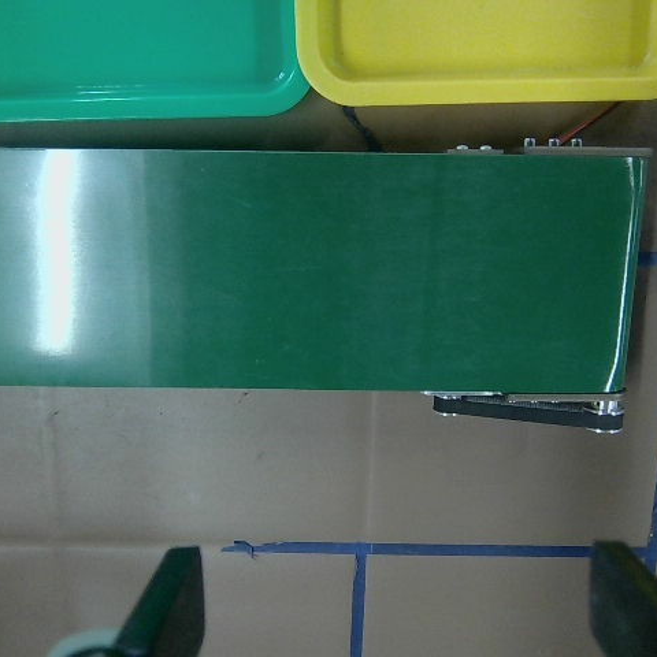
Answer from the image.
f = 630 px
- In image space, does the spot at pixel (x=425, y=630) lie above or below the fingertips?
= below
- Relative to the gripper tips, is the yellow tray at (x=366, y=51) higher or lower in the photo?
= higher
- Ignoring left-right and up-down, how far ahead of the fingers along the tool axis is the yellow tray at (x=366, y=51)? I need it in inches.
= 11.3
